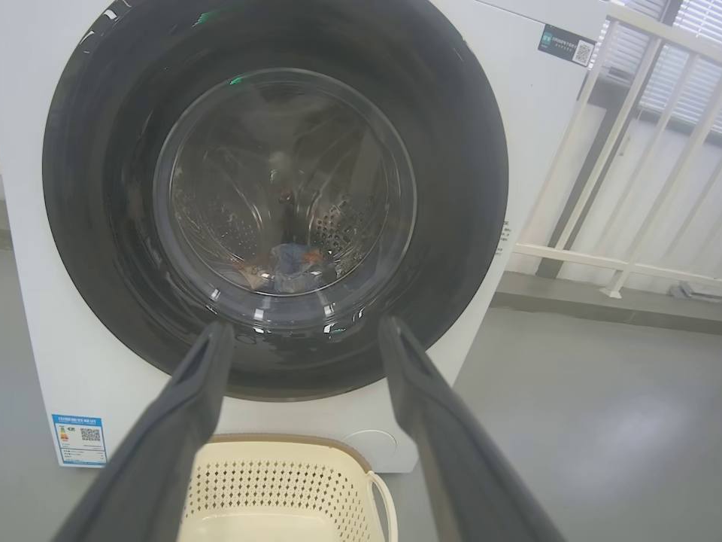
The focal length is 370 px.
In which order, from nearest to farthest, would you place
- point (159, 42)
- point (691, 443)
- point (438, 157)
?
point (159, 42) < point (438, 157) < point (691, 443)

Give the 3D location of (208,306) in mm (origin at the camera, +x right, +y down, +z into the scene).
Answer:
(-181, 42, 420)

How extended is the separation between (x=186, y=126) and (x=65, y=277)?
0.22m

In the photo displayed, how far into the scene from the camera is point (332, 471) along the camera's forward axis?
1.744 feet

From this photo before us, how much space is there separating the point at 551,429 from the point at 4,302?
4.206 ft

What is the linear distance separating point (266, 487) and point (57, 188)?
0.47 meters

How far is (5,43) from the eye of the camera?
254 mm

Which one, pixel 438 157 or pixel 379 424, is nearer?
pixel 438 157

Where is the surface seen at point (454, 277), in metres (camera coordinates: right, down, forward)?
(0.107, 0.007, 0.439)

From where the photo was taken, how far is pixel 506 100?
0.39m

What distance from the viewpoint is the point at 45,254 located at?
0.35 metres

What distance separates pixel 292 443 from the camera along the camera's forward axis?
511 mm

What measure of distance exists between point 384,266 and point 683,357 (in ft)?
4.53

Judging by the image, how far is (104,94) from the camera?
279 mm

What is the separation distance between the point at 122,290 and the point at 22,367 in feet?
1.64

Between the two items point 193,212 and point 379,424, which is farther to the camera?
point 379,424

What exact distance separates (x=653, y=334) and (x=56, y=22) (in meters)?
1.81

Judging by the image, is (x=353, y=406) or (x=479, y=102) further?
(x=353, y=406)

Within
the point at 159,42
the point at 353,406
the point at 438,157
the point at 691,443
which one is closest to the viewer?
the point at 159,42

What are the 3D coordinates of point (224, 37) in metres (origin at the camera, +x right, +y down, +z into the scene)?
(-0.115, -0.199, 0.291)

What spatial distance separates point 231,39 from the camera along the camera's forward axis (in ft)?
0.96

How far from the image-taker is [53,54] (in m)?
0.27

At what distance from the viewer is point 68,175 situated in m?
0.29
